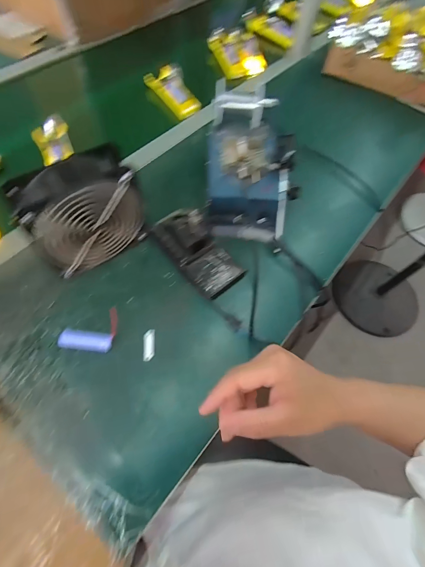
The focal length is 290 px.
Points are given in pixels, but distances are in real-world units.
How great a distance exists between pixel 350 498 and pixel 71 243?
0.394m

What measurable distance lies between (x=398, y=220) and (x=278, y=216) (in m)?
1.343

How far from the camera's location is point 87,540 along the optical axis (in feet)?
0.956

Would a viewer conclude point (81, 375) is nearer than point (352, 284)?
Yes

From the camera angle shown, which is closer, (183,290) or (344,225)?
(183,290)

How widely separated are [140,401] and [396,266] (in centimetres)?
149.2

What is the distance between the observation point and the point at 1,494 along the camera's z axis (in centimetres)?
30.0

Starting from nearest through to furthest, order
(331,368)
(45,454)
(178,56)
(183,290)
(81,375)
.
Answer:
(45,454) < (81,375) < (183,290) < (178,56) < (331,368)

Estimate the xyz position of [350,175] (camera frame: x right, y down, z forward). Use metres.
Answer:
(0.272, -0.211, 0.568)

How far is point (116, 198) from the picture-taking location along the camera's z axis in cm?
35.7

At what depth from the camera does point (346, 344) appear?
117.7 cm

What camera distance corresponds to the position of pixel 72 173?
0.335m

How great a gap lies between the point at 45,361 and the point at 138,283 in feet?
0.522

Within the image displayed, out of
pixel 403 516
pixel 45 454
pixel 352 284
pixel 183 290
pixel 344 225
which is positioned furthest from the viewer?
pixel 352 284

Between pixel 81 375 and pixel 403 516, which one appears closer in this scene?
pixel 403 516

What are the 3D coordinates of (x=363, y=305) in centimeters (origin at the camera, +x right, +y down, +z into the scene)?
(64.5, 9.5, 123.7)

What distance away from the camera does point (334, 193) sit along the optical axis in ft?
1.921

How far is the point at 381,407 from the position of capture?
0.251 meters

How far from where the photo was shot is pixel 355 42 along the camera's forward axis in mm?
601

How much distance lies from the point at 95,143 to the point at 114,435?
2.645 feet

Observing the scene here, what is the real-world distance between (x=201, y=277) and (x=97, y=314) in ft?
0.520

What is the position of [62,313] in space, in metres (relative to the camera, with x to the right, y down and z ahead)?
(-0.211, 0.043, 0.408)

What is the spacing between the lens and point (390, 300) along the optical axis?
123.4cm
